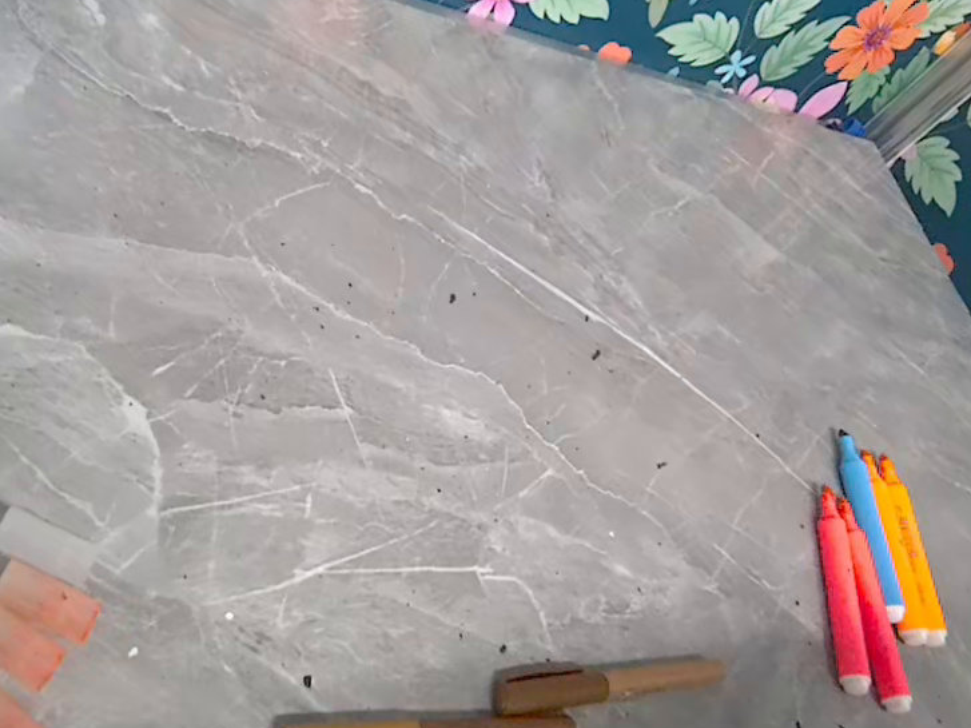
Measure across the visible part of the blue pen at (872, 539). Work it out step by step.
Physical size ≈ 12.0 cm
Edges: (844, 432), (895, 623)
Apparent size = √((895 − 844)² + (623 − 432)²) = 198 px
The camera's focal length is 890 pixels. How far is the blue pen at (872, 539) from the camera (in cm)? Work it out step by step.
Distance = focal length × physical size / apparent size = 890 × 12.0 / 198 = 53.9 cm
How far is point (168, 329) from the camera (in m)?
0.407
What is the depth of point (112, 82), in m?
0.466
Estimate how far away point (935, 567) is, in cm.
58.0
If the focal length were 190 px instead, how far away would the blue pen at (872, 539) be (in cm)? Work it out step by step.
Distance = focal length × physical size / apparent size = 190 × 12.0 / 198 = 11.5 cm
